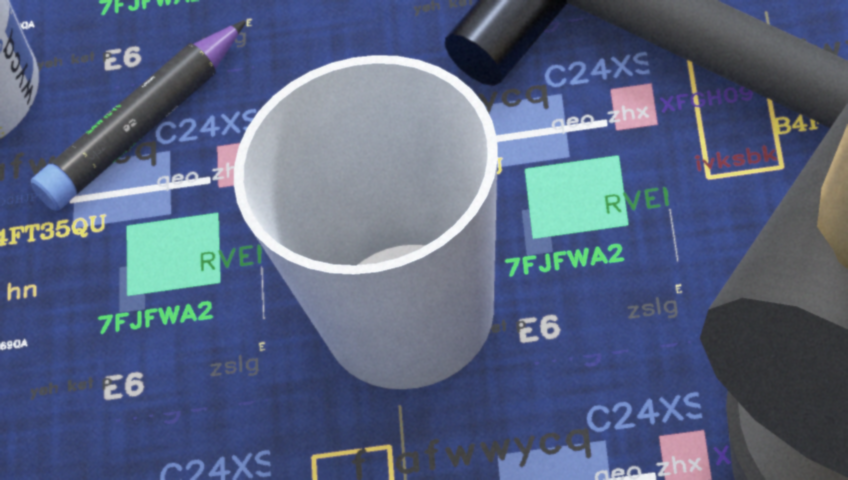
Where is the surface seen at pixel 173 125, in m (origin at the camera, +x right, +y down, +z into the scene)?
(-0.096, -0.044, 0.985)

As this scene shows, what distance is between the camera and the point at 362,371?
899 millimetres

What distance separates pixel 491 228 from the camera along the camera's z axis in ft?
2.81

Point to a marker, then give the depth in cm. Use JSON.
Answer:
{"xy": [132, 119], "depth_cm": 97.2}

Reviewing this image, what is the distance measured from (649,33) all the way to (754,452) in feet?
0.64

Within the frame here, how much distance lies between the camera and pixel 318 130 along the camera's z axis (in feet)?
2.89

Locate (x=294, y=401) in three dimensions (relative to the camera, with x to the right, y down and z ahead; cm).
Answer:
(-4.6, 5.7, 90.8)

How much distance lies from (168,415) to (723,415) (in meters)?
0.20

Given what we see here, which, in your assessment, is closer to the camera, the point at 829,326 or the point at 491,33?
the point at 829,326

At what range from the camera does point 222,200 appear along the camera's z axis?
962mm

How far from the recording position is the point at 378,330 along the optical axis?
0.86m

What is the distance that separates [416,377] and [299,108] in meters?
0.10

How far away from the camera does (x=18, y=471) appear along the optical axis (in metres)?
0.91

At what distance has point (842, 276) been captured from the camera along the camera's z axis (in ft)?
2.39

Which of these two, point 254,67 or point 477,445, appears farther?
point 254,67

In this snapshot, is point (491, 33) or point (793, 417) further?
point (491, 33)

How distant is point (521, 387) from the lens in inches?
35.34

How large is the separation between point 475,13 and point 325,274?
17.6 centimetres
